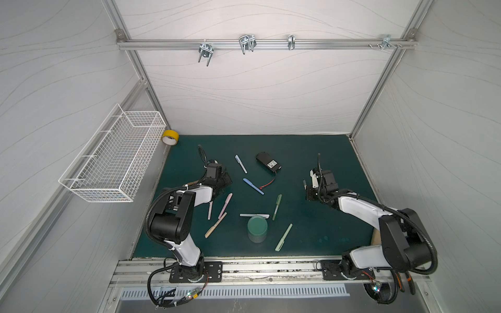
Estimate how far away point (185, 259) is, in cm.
59.5
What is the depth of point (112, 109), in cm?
71.3
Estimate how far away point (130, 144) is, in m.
0.766
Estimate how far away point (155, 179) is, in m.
1.072
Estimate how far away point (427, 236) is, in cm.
45.2
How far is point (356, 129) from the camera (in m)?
1.225
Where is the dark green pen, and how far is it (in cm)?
(278, 200), 94.2 cm
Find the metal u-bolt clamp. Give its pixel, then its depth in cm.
(205, 49), 80.7 cm
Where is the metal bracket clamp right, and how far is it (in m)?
(386, 41), 0.783 m
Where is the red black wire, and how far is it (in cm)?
(260, 188), 99.4 cm
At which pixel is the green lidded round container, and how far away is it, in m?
(257, 226), 0.767 m
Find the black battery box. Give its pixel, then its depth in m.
(271, 164), 1.074 m
